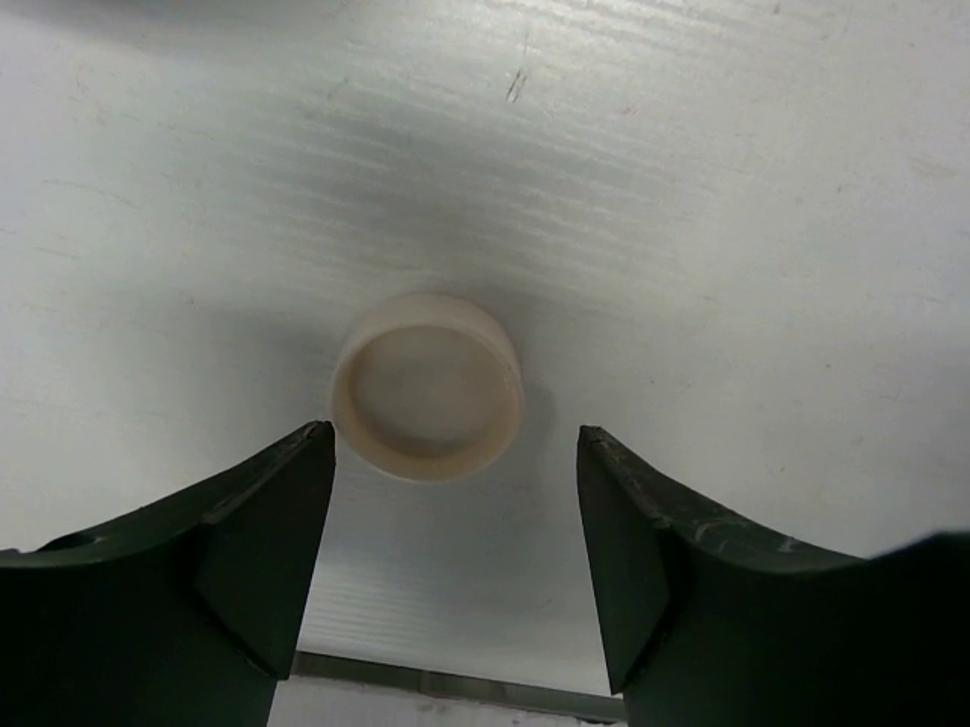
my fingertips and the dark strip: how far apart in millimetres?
About 137 mm.
